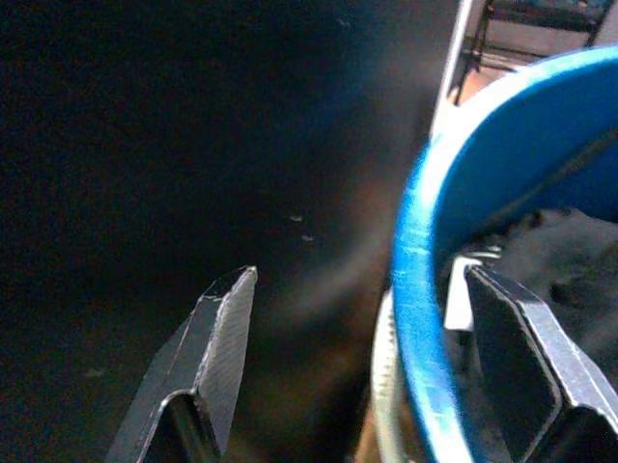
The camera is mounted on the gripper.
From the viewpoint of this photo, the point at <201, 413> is 0.072 metres away.
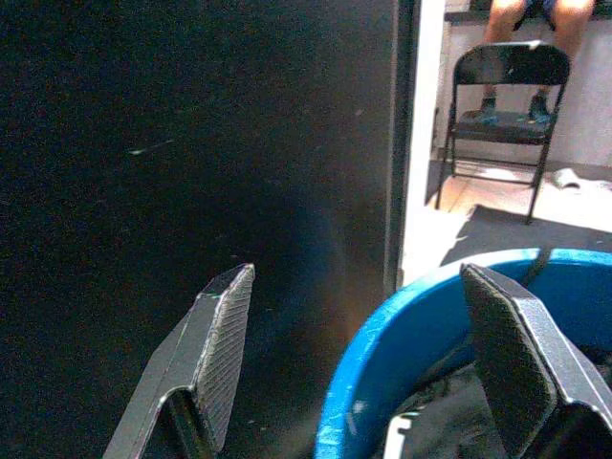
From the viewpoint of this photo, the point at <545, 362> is 0.072 metres away.
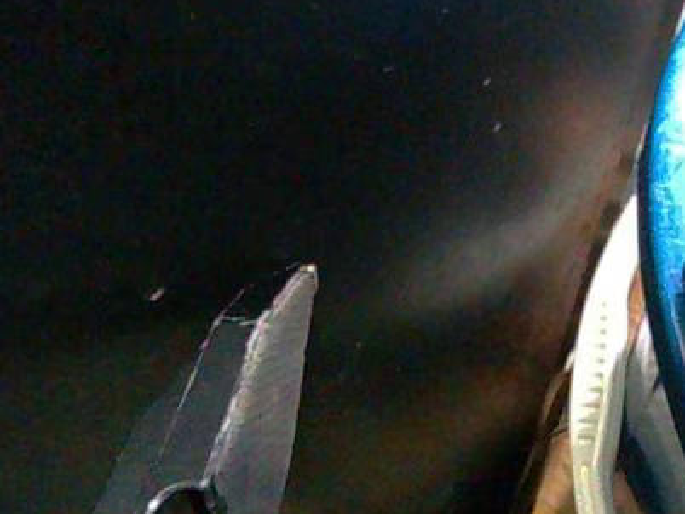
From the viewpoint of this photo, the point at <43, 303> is 0.097 metres away.
